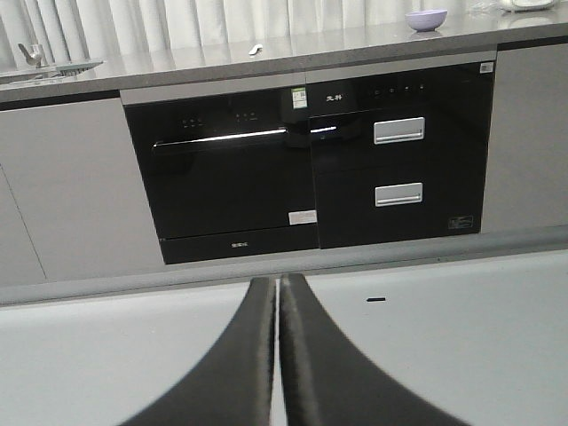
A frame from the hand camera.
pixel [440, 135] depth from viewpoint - 1.45m
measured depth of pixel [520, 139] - 1.45m
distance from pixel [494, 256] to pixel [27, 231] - 1.71m
